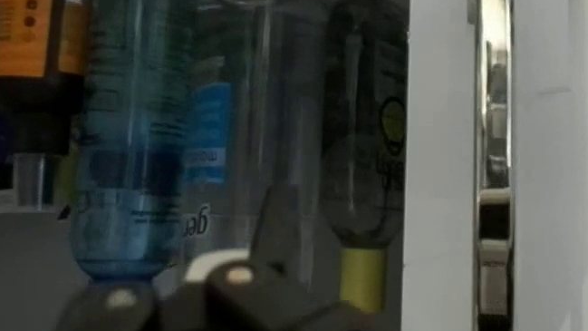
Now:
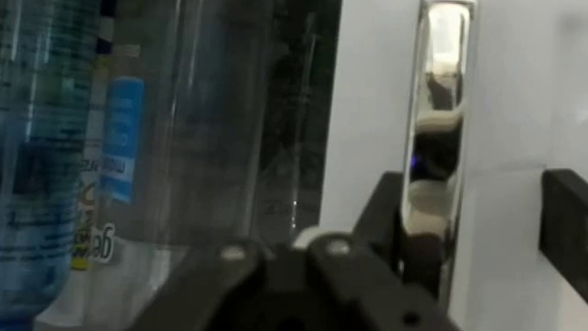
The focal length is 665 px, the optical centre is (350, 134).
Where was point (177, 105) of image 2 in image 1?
[254, 106]
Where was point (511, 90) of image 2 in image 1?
[539, 43]
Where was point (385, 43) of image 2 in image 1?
[445, 17]
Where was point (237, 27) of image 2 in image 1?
[298, 42]
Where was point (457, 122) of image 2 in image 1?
moved
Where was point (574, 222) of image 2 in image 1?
on the gripper
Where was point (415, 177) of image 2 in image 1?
moved
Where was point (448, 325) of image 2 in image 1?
on the gripper
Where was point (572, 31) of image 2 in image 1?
out of view
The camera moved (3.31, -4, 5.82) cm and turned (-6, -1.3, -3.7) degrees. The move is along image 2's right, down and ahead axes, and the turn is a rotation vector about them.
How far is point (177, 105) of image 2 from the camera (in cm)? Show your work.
Same point in image 1: (254, 106)
Lens distortion: small
With the camera's turn undone = (254, 106) rotated by (6, 1.3, 3.7) degrees = (273, 30)
Shift in x = 273 - 177 = 96 px
Pixels from centre = 273 - 350 = -77 px
Depth = (focal length × move right - pixels from centre × move ahead) / shift = (665 × 3.31 - (-77) × 5.82) / 96 = (2201.15 - (-448.14)) / 96 = 2649.29 / 96 = 27.6 cm
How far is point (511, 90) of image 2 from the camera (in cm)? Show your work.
Same point in image 1: (539, 43)
Lens distortion: small
With the camera's turn undone = (539, 43) rotated by (6, 1.3, 3.7) degrees = (567, -17)
Shift in y = -17 - 90 = -107 px
Pixels from centre = -17 - 134 = -151 px
Depth = (focal length × move down - pixels from centre × move ahead) / shift = (665 × (-4) - (-151) × 5.82) / (-107) = (-2660 - (-878.82)) / (-107) = -1781.18 / (-107) = 16.6 cm
